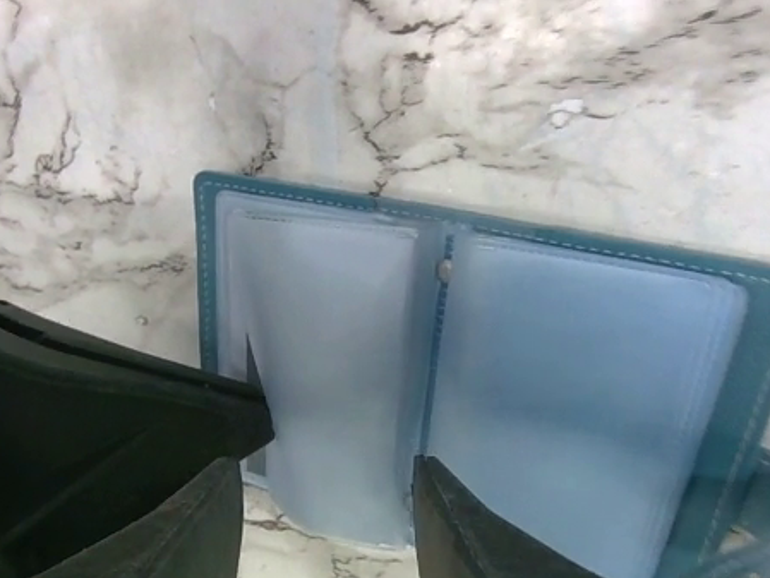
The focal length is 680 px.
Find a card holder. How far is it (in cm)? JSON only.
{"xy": [590, 376], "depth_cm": 16.3}
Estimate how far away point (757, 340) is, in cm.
14.6
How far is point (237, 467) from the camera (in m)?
0.140
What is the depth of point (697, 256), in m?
0.147
